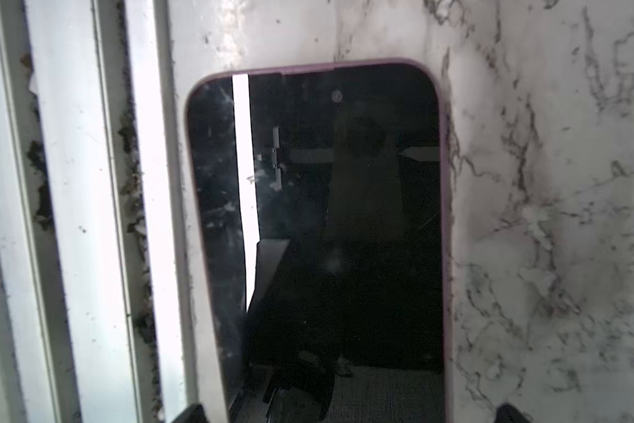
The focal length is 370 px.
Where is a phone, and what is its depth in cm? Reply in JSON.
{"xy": [319, 143], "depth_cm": 9.9}
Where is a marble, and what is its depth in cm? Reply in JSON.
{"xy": [606, 30], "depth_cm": 10.4}
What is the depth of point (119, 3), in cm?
10.6
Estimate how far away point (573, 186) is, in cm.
11.1
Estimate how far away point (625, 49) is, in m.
0.105
